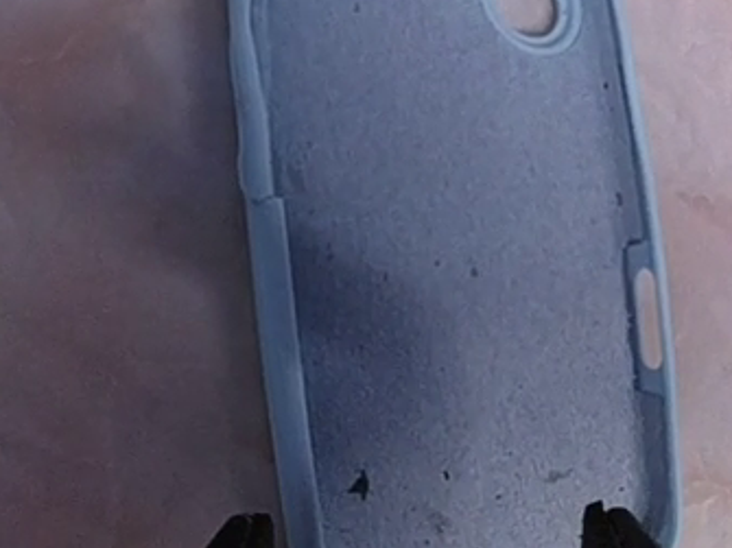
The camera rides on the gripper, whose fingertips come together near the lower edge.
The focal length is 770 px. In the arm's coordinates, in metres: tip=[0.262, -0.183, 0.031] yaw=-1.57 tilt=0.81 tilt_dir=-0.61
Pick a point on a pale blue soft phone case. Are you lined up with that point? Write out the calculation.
Pale blue soft phone case: pixel (451, 230)
Going straight down, the gripper lands at: (349, 507)
Gap right in the picture ≈ 0.020 m
Gap up in the picture ≈ 0.046 m
Picture right, in the arm's axes = (cos(yaw), sin(yaw)) = (cos(-1.57), sin(-1.57)) = (0.001, -1.000)
Picture up, in the arm's axes = (-sin(yaw), cos(yaw)) = (1.000, 0.001)
Move = gap right · picture right + gap up · picture up = 0.020 · (0.001, -1.000) + 0.046 · (1.000, 0.001) = (0.046, -0.020) m
Target = tip + move = (0.262, -0.183) + (0.046, -0.020) = (0.308, -0.203) m
Distance to move = √(0.046² + (-0.020)²) = 0.050 m
Lined up (within 0.02 m)? 0.050 ≥ 0.02, so no
